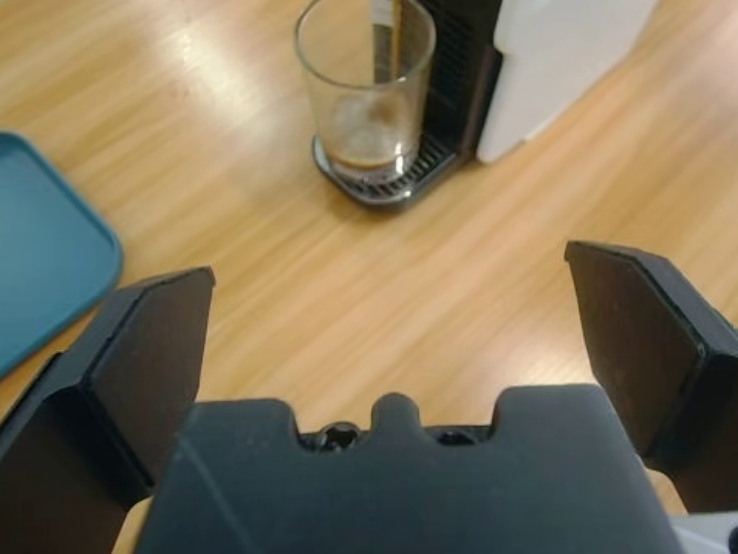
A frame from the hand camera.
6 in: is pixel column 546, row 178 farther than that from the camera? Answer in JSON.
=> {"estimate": true}
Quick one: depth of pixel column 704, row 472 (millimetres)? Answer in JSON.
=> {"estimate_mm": 76}
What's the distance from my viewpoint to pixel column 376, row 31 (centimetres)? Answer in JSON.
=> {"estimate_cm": 27}
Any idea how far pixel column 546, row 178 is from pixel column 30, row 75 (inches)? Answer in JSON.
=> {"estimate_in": 16}
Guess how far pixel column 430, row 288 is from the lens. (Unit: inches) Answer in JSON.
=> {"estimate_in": 12}
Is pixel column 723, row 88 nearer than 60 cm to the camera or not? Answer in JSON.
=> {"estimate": true}
